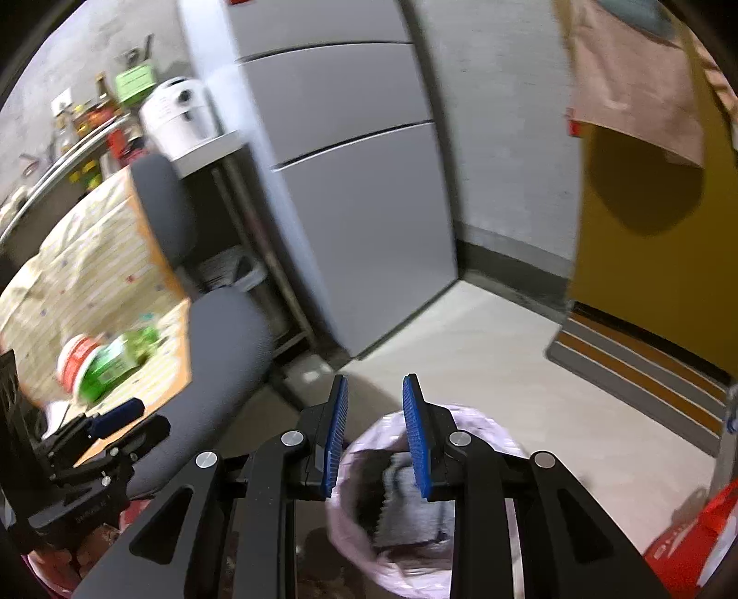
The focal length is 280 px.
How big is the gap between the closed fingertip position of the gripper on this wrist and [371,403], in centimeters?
67.2

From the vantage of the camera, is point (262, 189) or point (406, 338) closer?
point (262, 189)

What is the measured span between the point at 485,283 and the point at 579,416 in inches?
23.88

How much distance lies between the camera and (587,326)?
0.708 metres

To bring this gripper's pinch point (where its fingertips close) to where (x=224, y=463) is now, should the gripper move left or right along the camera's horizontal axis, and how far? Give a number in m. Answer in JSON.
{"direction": "left", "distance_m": 0.044}

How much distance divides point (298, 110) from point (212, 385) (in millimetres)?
553

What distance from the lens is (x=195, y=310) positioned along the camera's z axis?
0.453m

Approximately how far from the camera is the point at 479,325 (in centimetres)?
87.4

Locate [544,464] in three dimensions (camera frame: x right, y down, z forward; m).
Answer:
(0.048, 0.042, 0.060)

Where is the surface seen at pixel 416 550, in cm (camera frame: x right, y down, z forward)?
(6.2, 33.3, 29.4)

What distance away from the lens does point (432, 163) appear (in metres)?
0.760

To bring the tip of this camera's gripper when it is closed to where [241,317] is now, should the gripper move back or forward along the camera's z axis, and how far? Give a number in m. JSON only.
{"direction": "forward", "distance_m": 0.236}

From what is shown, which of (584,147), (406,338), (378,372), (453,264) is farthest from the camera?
(453,264)

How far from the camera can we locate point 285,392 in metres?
0.321

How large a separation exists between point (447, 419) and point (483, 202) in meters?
0.930

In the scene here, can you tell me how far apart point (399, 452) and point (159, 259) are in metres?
0.578

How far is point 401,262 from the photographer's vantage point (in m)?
0.841

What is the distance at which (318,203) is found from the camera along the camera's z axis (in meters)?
0.606

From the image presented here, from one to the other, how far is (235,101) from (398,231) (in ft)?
1.882

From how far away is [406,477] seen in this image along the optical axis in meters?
0.371

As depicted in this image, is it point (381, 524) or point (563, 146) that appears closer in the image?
point (381, 524)

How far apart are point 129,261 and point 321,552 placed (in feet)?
2.418

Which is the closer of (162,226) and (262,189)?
(162,226)

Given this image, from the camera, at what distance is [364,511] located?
34.3 centimetres

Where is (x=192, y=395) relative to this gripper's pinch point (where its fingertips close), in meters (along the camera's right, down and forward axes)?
(-0.208, 0.058, 0.142)

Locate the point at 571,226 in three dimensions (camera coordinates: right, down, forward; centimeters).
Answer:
(57.3, -25.1, 64.2)

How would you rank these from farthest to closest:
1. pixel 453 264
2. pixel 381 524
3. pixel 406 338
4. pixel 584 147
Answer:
pixel 453 264, pixel 406 338, pixel 584 147, pixel 381 524
